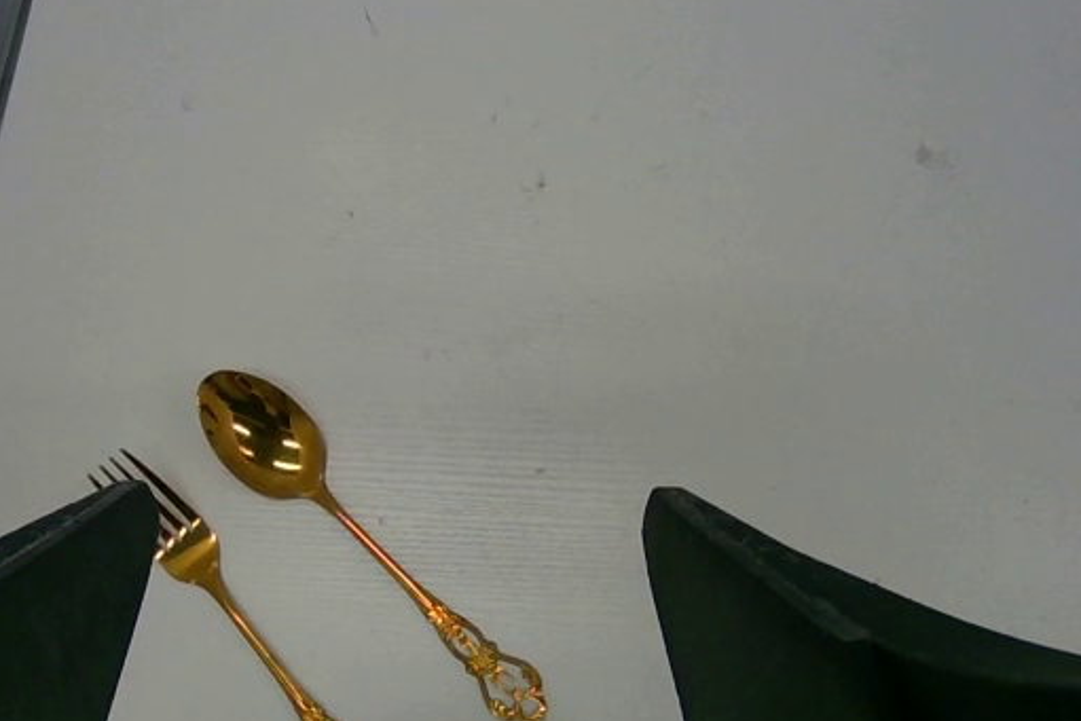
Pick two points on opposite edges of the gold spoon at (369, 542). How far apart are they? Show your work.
True size ≈ 20.3 cm
Edges: (206, 379), (544, 717)
Apparent size = √((544 - 206)² + (717 - 379)²) = 478 px
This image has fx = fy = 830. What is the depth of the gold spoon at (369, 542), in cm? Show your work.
Depth = focal length × true size / apparent size = 830 × 20.3 / 478 = 35.2 cm
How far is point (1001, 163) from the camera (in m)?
0.397
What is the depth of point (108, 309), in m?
0.405
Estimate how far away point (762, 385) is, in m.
0.371
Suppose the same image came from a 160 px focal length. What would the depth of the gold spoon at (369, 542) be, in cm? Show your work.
Depth = focal length × true size / apparent size = 160 × 20.3 / 478 = 6.8 cm
